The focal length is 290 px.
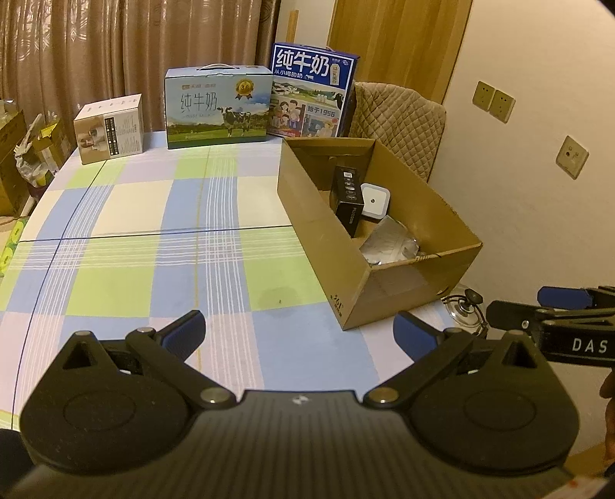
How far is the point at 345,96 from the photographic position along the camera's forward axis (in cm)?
66.7

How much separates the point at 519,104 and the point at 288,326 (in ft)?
2.917

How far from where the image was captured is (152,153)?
648 mm

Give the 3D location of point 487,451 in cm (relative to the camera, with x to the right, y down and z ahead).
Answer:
(3.6, 4.0, 3.6)

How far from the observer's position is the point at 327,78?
647 mm

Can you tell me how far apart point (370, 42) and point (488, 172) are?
0.560 metres

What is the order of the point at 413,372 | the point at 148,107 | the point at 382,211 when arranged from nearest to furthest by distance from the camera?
the point at 413,372 → the point at 382,211 → the point at 148,107

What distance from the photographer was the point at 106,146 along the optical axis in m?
0.578

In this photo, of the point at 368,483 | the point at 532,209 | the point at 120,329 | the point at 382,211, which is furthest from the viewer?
the point at 532,209

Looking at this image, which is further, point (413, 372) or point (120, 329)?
point (120, 329)

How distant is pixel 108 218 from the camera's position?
468 millimetres

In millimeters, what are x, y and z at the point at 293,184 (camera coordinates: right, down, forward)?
(-14, -104, 477)

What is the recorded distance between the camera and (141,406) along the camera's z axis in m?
0.050

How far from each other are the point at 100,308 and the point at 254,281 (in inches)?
9.55

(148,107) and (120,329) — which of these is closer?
(120,329)

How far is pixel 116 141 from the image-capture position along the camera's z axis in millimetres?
583

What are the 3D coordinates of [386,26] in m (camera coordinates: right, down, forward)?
(0.260, -0.676, 0.667)

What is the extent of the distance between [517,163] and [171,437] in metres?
0.962

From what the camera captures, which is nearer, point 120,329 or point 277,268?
point 120,329

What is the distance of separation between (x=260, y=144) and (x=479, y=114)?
0.731 metres

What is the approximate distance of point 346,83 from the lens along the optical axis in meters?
0.643

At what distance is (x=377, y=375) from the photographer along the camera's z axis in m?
0.342

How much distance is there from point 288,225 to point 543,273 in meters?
0.741
